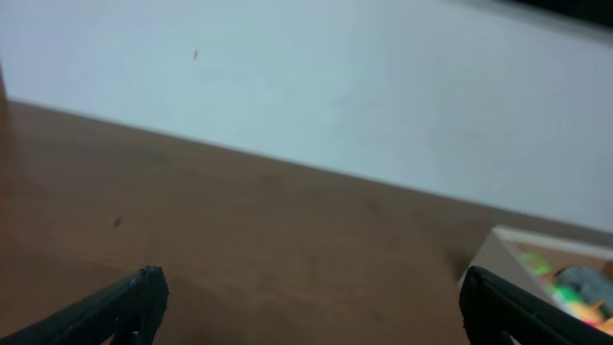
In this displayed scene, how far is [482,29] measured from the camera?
52.2 centimetres

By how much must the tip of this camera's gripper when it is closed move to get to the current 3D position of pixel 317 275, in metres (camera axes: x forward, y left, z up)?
(0.296, -0.012, -0.095)

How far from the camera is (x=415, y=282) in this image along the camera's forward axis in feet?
1.39

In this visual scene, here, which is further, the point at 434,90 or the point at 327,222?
the point at 434,90

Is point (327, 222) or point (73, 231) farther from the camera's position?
point (327, 222)

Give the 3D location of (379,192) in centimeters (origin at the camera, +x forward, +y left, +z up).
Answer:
(62.6, -14.3, -3.8)

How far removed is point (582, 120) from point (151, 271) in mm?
768

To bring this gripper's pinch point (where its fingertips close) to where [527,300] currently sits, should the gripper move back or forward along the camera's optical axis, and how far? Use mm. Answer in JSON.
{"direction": "back", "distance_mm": 25}

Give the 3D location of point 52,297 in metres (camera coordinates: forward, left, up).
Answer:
(0.288, 0.240, -0.116)

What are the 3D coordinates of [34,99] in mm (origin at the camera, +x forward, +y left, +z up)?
(611, 546, 147)

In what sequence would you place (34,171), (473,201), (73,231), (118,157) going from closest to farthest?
(73,231) < (34,171) < (118,157) < (473,201)

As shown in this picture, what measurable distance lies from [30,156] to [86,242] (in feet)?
0.76

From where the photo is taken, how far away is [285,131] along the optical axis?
61.9 centimetres

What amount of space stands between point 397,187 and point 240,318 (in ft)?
1.49

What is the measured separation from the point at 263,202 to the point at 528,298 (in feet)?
1.48

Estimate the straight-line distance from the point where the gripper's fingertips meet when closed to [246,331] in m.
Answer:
0.25

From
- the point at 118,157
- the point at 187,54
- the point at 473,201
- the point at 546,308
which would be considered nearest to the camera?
the point at 546,308

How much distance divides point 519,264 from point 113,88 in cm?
70.9

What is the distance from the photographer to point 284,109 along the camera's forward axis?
0.60 metres

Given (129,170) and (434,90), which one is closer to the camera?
(129,170)

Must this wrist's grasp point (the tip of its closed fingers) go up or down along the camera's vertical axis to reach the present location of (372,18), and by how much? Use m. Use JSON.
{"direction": "up", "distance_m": 0.293}

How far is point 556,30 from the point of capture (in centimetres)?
51.9

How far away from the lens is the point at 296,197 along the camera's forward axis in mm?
537

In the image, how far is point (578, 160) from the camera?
625mm

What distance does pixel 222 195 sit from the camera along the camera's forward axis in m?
0.49

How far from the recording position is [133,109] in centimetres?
61.2

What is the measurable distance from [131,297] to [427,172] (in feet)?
2.10
